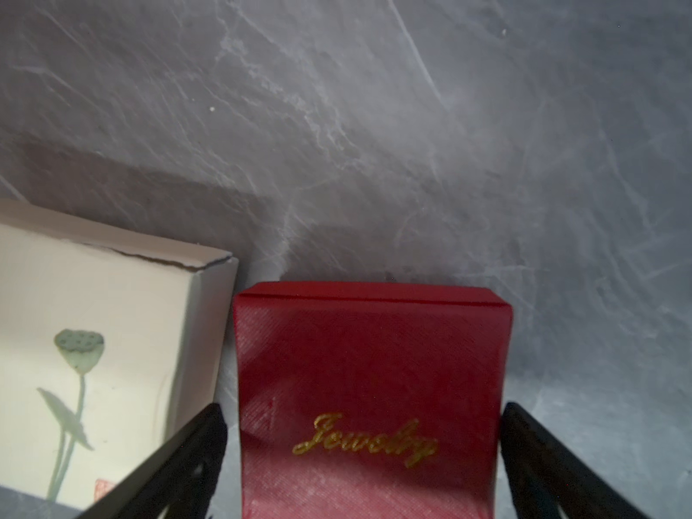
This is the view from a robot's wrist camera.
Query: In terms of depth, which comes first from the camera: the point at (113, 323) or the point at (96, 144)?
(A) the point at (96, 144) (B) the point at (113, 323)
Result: B
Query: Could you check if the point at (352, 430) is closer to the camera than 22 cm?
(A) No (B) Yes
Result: B
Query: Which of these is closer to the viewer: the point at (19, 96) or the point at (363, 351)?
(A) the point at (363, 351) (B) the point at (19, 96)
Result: A
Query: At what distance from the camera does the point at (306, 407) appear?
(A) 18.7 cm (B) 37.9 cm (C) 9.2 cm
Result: C
